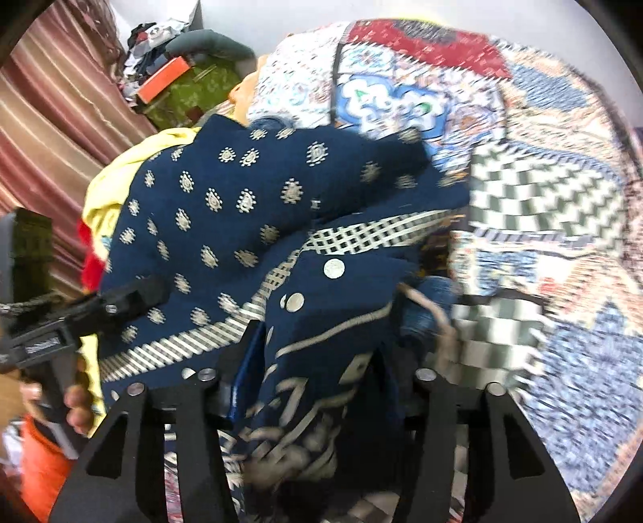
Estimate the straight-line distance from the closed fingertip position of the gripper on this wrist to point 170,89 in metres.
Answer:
1.279

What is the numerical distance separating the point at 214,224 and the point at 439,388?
0.160 meters

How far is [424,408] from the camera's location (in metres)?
0.062

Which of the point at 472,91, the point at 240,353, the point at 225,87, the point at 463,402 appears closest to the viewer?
the point at 463,402

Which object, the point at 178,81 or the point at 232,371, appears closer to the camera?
the point at 232,371

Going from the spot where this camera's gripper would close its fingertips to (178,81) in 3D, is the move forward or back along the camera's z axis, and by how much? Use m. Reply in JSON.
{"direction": "forward", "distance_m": 0.651}

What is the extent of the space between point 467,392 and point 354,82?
0.313 m

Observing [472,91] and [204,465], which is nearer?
[204,465]

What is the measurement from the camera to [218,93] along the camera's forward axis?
0.970m

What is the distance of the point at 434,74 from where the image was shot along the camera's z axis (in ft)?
0.683

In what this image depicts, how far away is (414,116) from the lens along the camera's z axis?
220 millimetres

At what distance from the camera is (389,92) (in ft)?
0.741

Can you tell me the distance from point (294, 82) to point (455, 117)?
19.8 centimetres

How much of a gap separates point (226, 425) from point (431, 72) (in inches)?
14.58

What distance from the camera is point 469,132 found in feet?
0.653

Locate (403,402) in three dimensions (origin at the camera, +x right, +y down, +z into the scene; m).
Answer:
(0.029, 0.044, 0.066)

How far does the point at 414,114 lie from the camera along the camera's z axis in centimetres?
22.0

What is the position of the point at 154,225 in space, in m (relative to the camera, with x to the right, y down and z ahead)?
(-0.125, -0.032, 0.164)

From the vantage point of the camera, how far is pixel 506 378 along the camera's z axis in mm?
95

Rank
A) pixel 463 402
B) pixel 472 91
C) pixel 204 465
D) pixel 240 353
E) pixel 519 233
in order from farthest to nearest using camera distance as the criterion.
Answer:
1. pixel 472 91
2. pixel 519 233
3. pixel 240 353
4. pixel 463 402
5. pixel 204 465

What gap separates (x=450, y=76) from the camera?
203mm

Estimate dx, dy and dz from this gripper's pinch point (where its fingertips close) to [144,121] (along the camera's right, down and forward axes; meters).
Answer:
(-0.911, -0.819, 0.803)

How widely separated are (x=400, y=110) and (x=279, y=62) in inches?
6.97

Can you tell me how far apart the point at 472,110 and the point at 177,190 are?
0.310 m

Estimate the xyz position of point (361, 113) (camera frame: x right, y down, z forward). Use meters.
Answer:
(0.055, -0.172, 0.236)

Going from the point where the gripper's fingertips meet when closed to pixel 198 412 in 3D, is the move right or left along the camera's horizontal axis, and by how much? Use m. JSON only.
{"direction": "left", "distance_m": 0.034}

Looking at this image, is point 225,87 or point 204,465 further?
point 225,87
